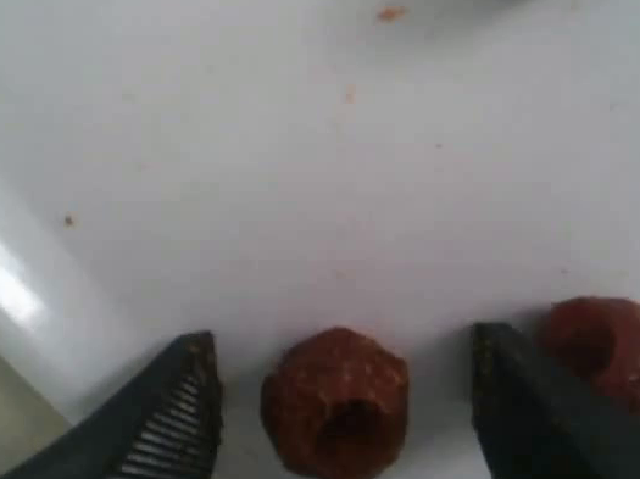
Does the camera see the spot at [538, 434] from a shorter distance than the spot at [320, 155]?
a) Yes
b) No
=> a
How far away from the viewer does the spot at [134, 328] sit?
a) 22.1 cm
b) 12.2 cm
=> b
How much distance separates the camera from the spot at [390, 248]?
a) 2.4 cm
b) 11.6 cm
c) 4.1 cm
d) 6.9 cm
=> b
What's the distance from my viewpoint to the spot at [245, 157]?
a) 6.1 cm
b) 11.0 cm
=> b
